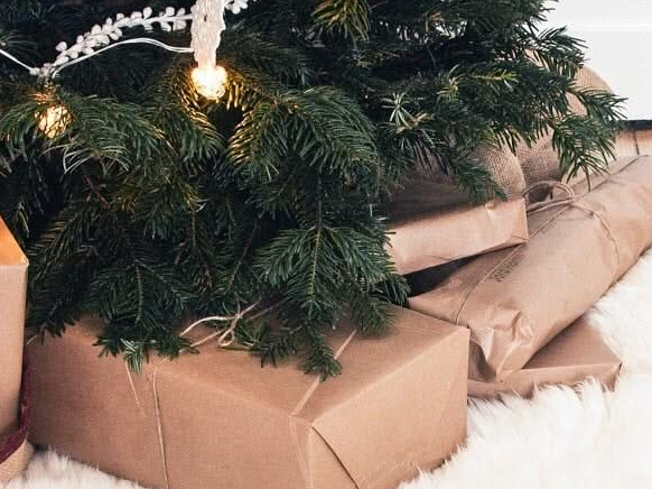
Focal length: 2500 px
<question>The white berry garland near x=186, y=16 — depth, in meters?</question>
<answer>~1.740 meters</answer>
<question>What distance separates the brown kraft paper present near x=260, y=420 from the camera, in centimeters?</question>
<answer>~170.9 centimeters</answer>
